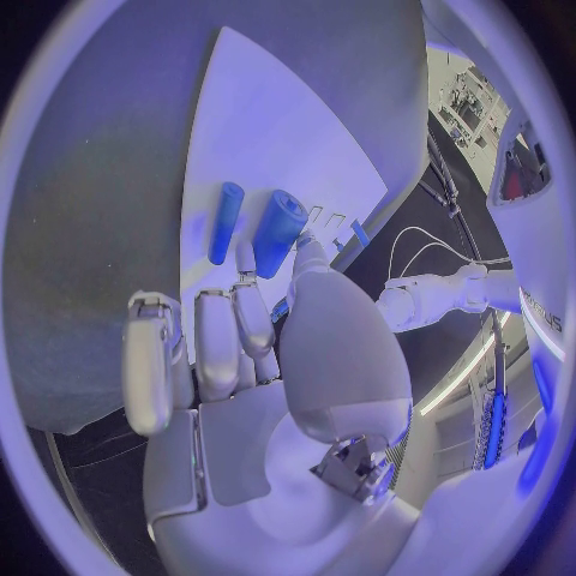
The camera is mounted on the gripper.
what depth is the slimmer blue peg near (226, 221) at
Maybe 0.09 m.
what depth is pixel (145, 198) at
Maybe 0.06 m.
what depth is pixel (179, 169) at
Maybe 0.07 m.
what depth is pixel (394, 155) at
Maybe 0.19 m.
